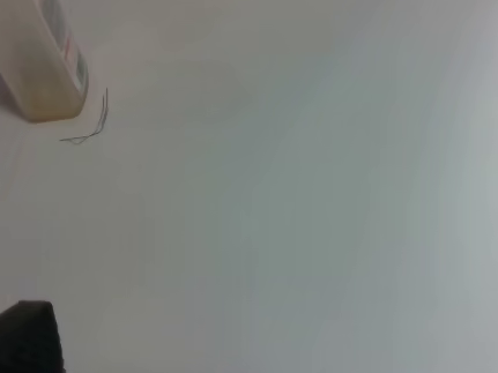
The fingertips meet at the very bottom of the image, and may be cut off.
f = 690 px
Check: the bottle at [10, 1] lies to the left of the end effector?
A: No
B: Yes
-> B
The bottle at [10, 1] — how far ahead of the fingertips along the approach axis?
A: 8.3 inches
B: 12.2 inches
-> B
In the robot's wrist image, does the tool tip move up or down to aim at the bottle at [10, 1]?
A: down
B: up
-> B
